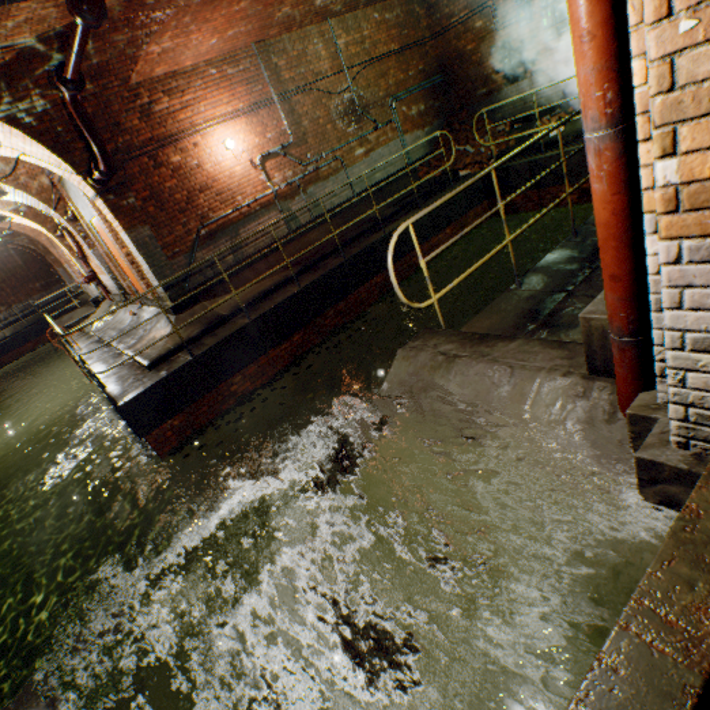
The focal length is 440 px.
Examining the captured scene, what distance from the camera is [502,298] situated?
4898 mm

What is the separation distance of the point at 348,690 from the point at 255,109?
1097 centimetres

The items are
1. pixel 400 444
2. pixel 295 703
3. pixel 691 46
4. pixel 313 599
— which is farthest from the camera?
pixel 400 444

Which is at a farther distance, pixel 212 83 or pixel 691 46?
pixel 212 83

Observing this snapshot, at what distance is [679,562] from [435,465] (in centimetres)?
175

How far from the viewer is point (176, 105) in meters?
9.10

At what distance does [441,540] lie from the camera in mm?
2662

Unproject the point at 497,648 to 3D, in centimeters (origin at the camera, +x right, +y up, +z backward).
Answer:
(70, -146, -209)

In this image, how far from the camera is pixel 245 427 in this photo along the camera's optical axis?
27.5ft

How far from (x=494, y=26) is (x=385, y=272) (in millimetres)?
7176

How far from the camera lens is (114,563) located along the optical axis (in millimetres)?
11920

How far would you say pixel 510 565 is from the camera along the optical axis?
230cm

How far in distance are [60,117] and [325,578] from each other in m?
8.31

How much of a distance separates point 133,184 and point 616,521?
968 centimetres

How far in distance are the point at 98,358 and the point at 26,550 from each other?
9517 mm

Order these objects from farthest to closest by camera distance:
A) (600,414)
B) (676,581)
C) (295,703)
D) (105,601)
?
(105,601) > (600,414) > (295,703) > (676,581)

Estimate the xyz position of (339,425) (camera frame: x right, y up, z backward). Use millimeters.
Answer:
(-363, -1614, -9780)

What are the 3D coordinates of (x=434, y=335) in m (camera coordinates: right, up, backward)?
(0.75, 0.17, -4.16)

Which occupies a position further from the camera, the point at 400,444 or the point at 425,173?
the point at 425,173

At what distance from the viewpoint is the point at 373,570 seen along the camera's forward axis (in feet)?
9.35

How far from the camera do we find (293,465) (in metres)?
9.16

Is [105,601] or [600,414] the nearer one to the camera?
[600,414]

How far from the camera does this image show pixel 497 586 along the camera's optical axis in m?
2.36
